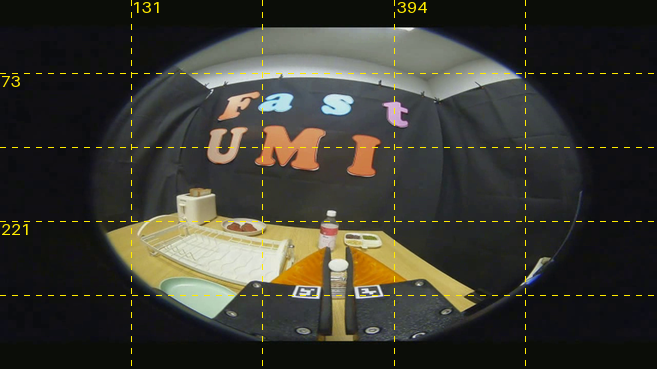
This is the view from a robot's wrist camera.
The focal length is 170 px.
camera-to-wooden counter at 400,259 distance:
508 millimetres.
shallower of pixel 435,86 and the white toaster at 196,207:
The white toaster at 196,207.
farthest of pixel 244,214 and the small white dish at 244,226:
Pixel 244,214.
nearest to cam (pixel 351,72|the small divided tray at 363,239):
The small divided tray at 363,239.
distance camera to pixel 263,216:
792 millimetres.
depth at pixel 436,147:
827 millimetres.
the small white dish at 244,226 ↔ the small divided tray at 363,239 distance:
507 millimetres.
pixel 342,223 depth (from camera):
830 millimetres.
